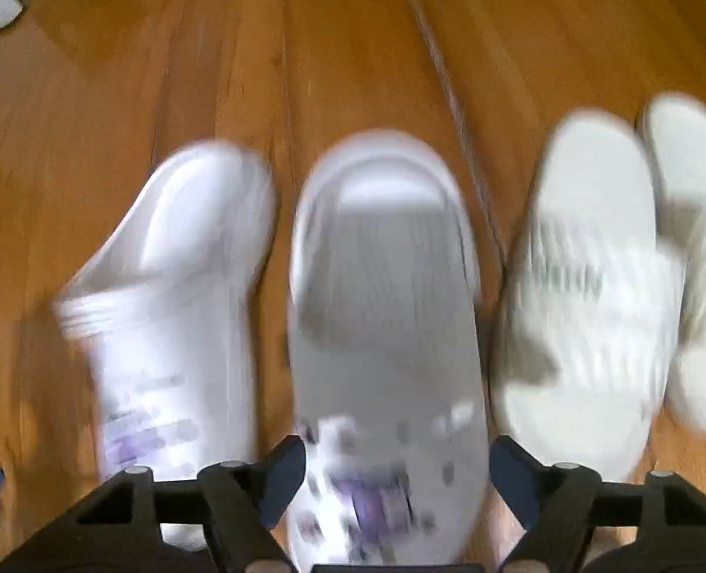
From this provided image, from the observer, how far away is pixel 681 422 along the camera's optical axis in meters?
0.212

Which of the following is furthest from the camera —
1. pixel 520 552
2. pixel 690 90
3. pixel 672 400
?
pixel 690 90

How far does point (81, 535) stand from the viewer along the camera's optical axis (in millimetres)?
57

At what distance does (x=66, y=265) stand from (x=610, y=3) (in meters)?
0.614

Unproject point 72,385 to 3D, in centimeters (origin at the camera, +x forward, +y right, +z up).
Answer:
(30.7, -23.9, -7.4)

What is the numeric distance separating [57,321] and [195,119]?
0.723 ft

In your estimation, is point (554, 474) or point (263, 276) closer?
point (554, 474)

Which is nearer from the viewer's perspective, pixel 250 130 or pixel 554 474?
pixel 554 474

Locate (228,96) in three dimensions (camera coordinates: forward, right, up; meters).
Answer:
(0.369, -0.118, 0.179)

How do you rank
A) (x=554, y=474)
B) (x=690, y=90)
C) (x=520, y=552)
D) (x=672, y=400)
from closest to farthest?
(x=520, y=552) → (x=554, y=474) → (x=672, y=400) → (x=690, y=90)

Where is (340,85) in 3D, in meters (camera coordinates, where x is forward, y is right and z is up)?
(0.348, -0.014, 0.173)

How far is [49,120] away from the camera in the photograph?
0.440 metres

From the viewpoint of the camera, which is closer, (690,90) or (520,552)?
(520,552)

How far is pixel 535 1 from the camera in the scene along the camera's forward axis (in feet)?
1.167

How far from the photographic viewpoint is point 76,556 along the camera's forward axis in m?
0.051

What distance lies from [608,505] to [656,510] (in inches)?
0.41

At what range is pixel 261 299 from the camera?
295 millimetres

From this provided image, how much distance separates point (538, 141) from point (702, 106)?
0.193 metres

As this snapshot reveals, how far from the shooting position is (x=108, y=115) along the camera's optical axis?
0.405 meters

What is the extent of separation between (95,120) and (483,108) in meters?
0.406

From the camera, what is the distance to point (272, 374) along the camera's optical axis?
27.7cm

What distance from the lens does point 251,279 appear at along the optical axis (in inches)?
11.47

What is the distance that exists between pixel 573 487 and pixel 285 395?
0.718ft
